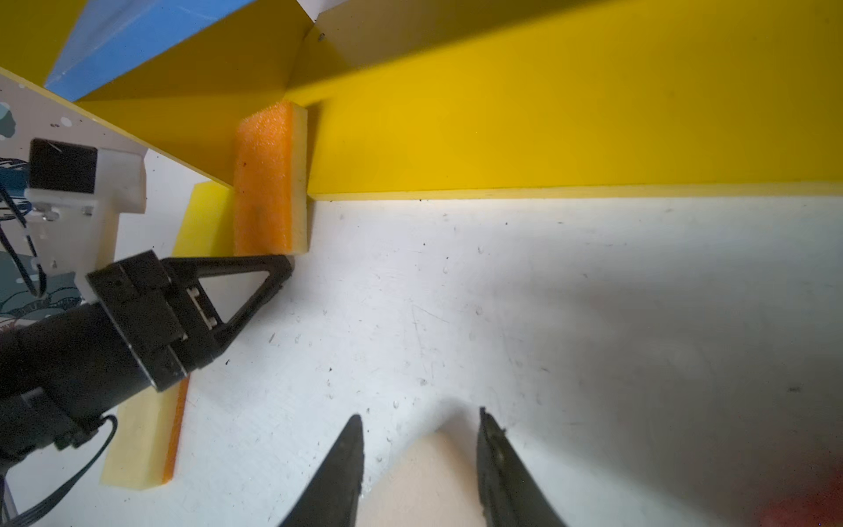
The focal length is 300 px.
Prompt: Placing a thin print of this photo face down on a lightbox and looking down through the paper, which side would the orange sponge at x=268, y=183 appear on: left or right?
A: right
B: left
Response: A

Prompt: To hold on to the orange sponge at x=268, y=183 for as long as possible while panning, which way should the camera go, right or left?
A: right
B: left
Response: B

